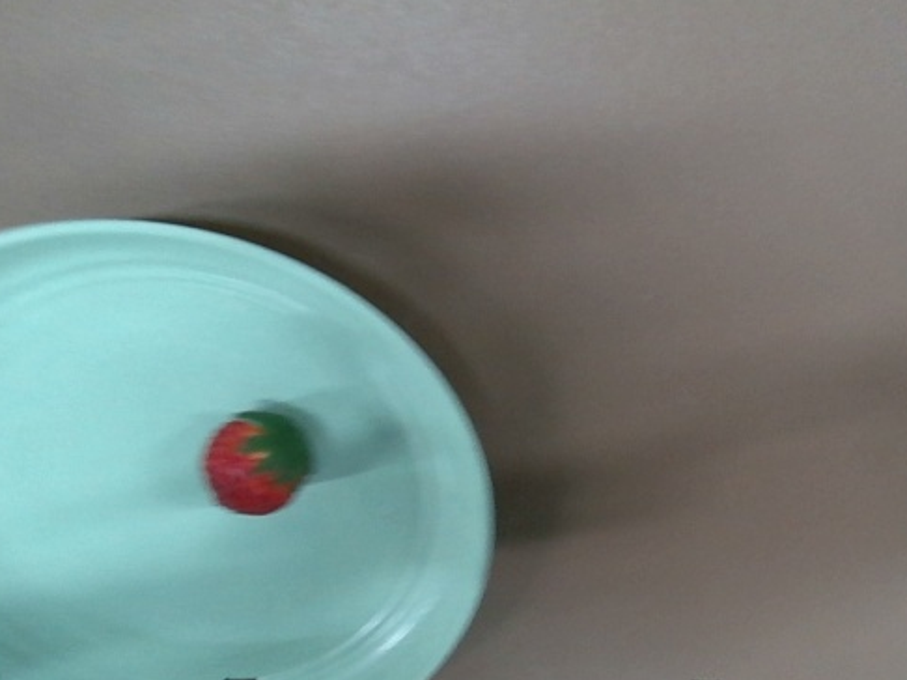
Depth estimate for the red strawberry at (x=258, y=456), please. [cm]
It's about 21.5 cm away.
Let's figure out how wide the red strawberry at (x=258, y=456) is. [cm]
Around 3.0 cm across.
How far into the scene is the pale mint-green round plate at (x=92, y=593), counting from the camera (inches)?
Close to 9.8 in.
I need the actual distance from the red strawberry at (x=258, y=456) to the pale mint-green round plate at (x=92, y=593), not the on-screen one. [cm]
Somewhere around 9.3 cm.
